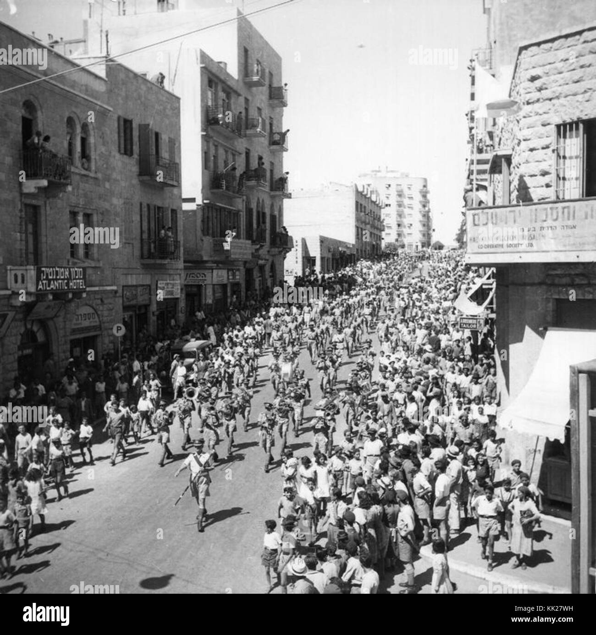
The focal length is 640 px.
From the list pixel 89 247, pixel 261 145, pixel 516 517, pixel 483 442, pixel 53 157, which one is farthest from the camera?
pixel 261 145

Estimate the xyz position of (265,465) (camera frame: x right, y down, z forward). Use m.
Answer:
(-0.79, 3.55, 15.38)

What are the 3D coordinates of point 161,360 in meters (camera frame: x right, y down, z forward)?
(-4.93, 1.54, 23.14)

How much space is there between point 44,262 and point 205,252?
49.6ft

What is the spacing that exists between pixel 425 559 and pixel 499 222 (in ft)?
23.2

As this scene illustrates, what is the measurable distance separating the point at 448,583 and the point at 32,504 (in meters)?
7.57

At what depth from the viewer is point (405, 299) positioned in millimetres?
33750

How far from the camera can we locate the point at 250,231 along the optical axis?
4500cm

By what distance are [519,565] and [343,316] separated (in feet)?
72.9

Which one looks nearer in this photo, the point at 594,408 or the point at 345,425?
the point at 594,408

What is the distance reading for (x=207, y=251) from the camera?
36.8m

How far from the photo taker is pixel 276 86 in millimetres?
49812

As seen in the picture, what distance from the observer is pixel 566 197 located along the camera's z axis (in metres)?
13.9

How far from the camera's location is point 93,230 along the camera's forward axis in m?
25.2

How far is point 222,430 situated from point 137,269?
1285cm

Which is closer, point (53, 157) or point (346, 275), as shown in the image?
point (53, 157)

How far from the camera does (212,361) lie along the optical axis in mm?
22812

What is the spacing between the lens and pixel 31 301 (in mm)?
20203

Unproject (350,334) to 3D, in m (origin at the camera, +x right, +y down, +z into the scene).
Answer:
(2.27, 0.74, 27.86)

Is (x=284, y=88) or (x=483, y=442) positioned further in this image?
(x=284, y=88)

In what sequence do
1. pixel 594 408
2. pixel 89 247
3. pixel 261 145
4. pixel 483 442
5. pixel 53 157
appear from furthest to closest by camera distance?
pixel 261 145 → pixel 89 247 → pixel 53 157 → pixel 483 442 → pixel 594 408

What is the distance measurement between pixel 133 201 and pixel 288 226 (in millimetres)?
41737

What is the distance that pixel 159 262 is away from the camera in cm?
3009
